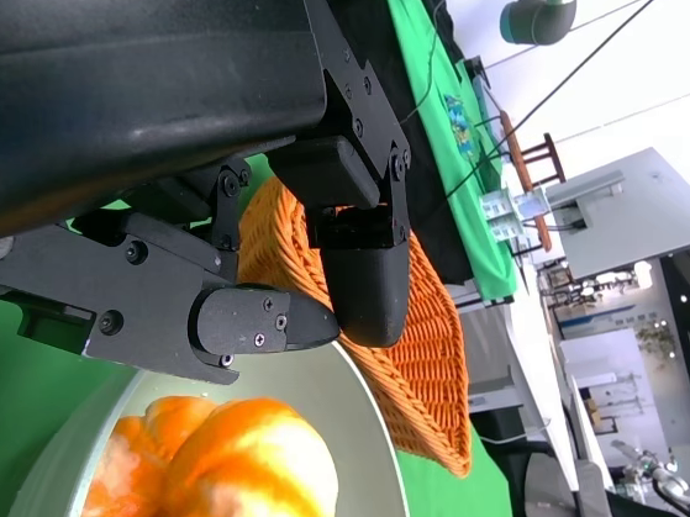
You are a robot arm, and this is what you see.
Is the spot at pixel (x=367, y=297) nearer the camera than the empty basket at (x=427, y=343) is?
Yes

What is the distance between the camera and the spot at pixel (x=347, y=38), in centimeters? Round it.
81 cm

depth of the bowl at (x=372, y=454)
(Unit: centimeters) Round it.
25 cm

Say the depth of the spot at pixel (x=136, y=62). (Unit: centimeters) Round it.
6 cm

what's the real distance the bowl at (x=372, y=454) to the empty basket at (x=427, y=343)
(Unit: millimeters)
274 mm

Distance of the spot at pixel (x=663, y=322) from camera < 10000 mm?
Yes

